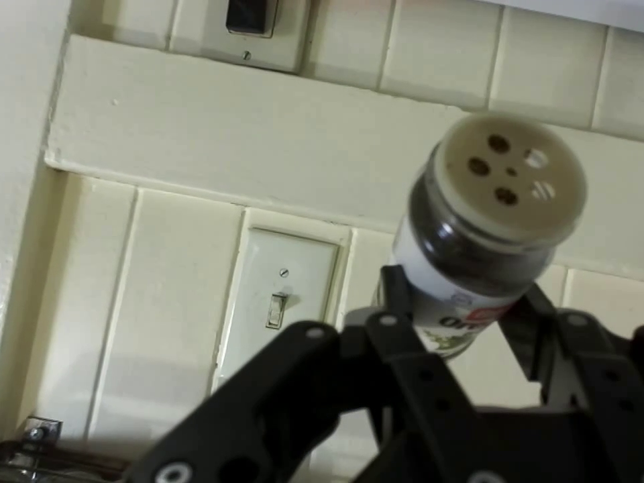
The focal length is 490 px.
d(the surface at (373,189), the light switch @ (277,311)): 4.3 inches.
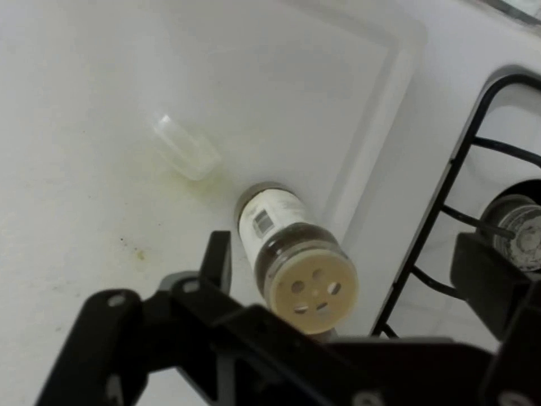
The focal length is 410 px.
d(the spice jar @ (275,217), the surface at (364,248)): 6.2 inches.
